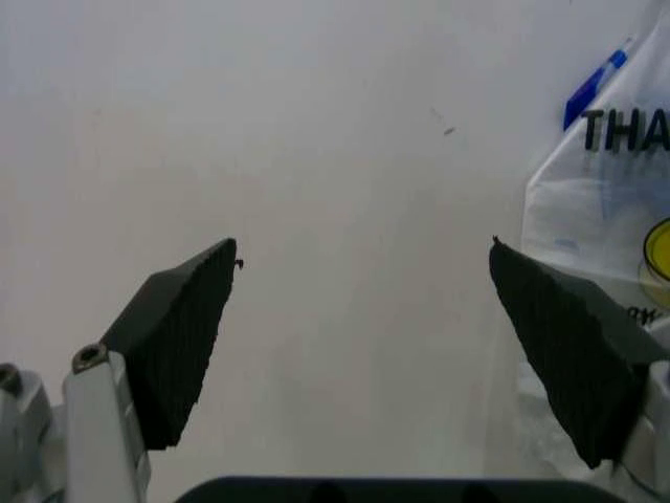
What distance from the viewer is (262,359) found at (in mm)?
406

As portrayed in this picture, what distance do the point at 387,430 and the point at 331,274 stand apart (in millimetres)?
163

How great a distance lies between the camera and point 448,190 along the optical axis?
0.371 meters

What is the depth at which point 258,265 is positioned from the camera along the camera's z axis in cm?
38.9

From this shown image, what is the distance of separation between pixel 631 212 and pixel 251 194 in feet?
1.277

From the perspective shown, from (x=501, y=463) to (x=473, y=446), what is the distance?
0.132 feet

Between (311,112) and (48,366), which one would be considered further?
(48,366)

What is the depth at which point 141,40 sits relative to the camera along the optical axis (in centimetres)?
35.5

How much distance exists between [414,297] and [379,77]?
18.5 centimetres

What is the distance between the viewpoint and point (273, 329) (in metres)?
0.400

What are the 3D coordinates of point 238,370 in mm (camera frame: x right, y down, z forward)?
(-115, 106, 409)

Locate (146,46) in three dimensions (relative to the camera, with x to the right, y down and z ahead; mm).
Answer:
(-198, -164, 356)

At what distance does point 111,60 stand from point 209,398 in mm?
307

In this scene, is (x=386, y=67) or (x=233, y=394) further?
(x=233, y=394)

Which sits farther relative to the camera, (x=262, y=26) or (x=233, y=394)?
(x=233, y=394)

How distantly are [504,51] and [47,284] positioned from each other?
553 millimetres

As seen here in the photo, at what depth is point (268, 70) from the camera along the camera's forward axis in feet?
1.169

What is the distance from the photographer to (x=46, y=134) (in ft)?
1.224

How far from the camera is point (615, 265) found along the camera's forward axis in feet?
1.111

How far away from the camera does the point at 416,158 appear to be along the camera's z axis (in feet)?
1.205

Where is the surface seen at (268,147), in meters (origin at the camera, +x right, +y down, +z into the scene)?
(-0.070, -0.087, 0.369)
